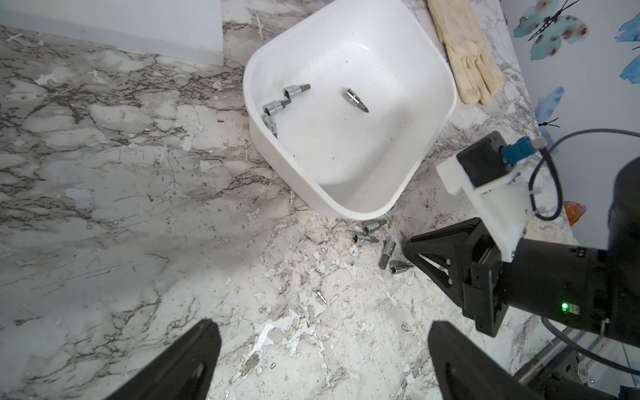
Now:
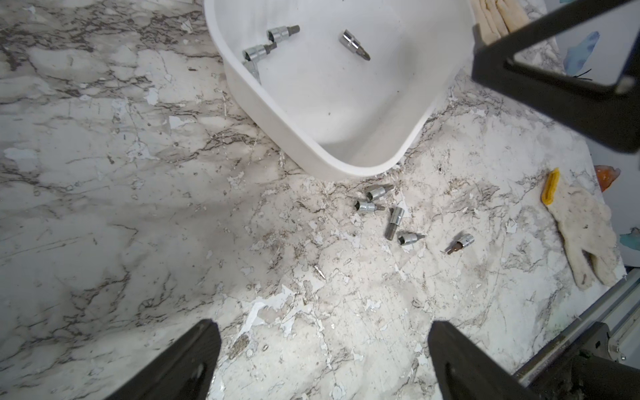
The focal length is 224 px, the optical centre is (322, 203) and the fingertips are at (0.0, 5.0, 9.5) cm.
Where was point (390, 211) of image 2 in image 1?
[383, 243]
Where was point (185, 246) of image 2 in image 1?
[208, 274]
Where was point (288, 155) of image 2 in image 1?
[297, 194]
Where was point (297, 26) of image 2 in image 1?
[308, 85]
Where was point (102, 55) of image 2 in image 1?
[148, 110]
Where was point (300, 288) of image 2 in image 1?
[304, 311]
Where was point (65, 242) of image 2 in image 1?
[109, 269]
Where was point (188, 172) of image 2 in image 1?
[213, 209]
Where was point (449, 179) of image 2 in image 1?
[435, 215]
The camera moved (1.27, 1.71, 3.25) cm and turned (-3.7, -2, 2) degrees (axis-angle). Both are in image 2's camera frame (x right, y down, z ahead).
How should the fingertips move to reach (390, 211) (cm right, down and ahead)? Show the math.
In image 1: (383, 243)
Lens distortion: small, but non-square pixels can throw off triangulation
Depth by eye ≈ 23.8 cm
Right of the camera ≈ 7.2 cm
Down from the camera ≈ 0.7 cm
From the fingertips = (right, down, depth) - fingertips = (7.2, 0.7, 23.8) - (0.0, 5.0, 9.5) = (7.2, -4.3, 14.3) cm
Would closing now pinch that exact spot? no
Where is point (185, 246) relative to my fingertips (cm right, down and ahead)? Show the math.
In image 1: (208, 274)
Lens distortion: small
Without the rotation = (208, 274) rotated by (3.7, 2, -2) degrees = (222, 261)
Disparity in x = 222 - 185 = 37 px
Pixels from centre = 222 - 322 = -100 px
Depth = (focal length · move right - pixels from centre · move ahead) / disparity = (224 · 1.27 - (-100) · 3.25) / 37 = (284.48 - (-325)) / 37 = 609.48 / 37 = 16.5 cm
Right of the camera ≈ -10.1 cm
Down from the camera ≈ 3.0 cm
From the fingertips = (right, down, depth) - fingertips = (-10.1, 3.0, 16.5) - (0.0, 5.0, 9.5) = (-10.1, -2.0, 7.0) cm
Would closing now pinch that exact spot? no
